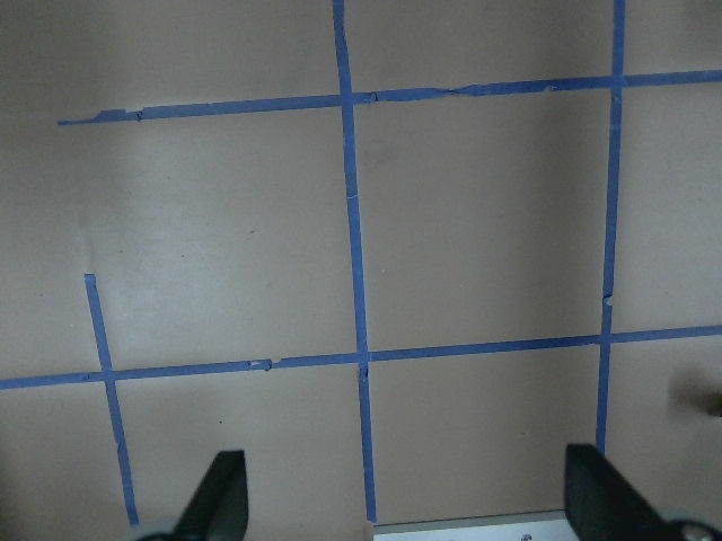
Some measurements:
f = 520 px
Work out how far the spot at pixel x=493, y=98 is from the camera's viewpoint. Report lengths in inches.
18 inches.
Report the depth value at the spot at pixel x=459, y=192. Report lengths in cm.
Roughly 47 centimetres from the viewpoint.
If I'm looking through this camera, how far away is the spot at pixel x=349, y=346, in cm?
Looks like 50 centimetres.
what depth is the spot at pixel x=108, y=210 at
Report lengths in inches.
Somewhere near 18 inches.
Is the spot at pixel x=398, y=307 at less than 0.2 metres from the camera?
No.
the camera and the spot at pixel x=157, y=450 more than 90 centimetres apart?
No.
